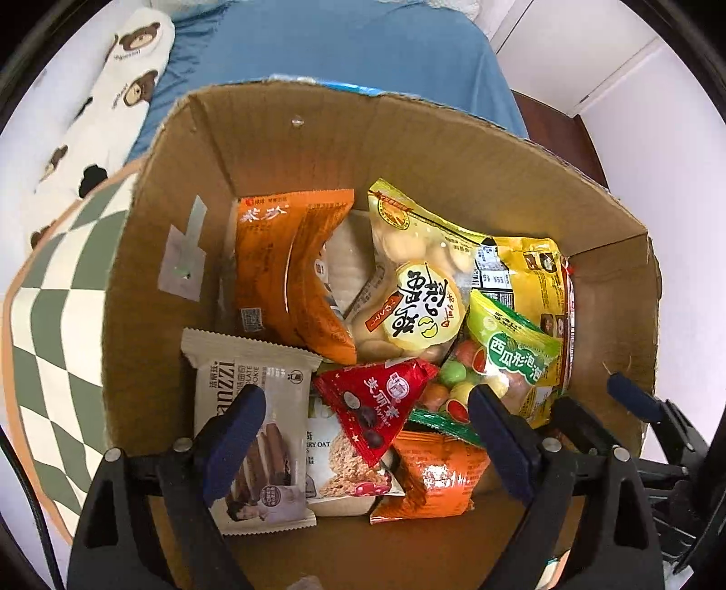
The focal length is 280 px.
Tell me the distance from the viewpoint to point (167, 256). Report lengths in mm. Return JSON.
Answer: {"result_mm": 96}
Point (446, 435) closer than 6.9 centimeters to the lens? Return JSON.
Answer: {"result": false}
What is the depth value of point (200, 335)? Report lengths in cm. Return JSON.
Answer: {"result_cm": 11.9}
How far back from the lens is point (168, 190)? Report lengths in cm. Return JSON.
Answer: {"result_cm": 8.5}
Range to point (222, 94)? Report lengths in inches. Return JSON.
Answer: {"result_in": 3.0}
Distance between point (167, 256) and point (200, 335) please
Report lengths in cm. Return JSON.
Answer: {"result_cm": 4.3}
